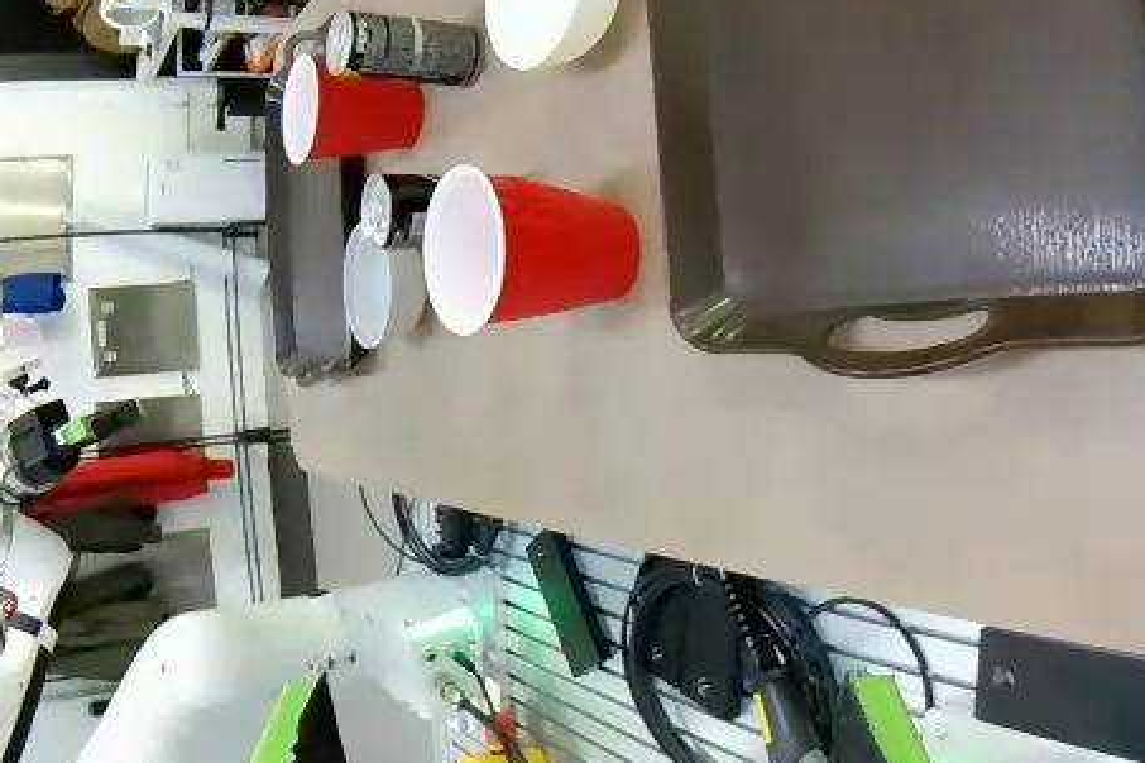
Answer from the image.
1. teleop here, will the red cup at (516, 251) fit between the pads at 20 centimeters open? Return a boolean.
true
